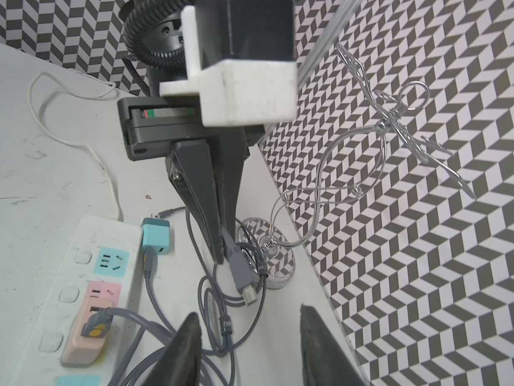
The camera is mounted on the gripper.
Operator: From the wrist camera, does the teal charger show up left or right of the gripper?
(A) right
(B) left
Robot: (B) left
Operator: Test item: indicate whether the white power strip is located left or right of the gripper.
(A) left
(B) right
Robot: (A) left
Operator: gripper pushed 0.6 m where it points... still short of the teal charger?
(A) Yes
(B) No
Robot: (B) No
